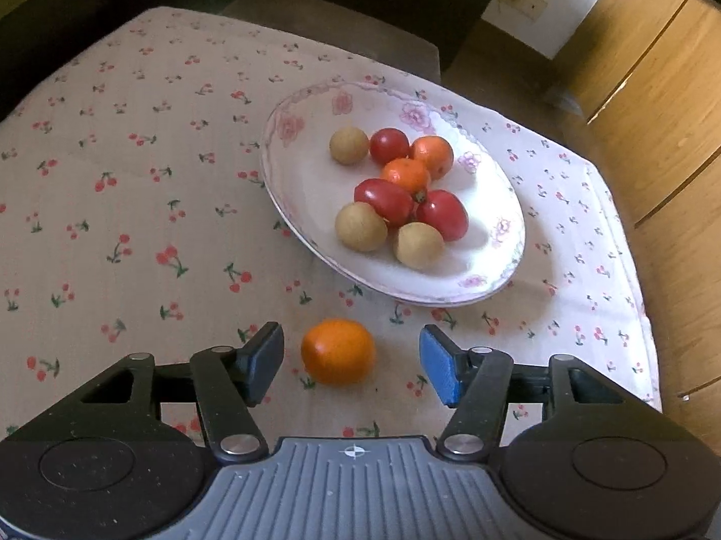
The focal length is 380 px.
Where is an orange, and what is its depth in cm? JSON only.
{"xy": [336, 349], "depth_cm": 16.2}
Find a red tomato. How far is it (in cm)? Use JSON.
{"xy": [387, 198], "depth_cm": 22.0}
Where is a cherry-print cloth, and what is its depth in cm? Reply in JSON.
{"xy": [114, 221], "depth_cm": 18.0}
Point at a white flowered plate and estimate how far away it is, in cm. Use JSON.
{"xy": [308, 187], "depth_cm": 23.4}
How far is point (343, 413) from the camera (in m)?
0.175
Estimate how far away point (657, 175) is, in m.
0.678
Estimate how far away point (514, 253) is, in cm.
23.1
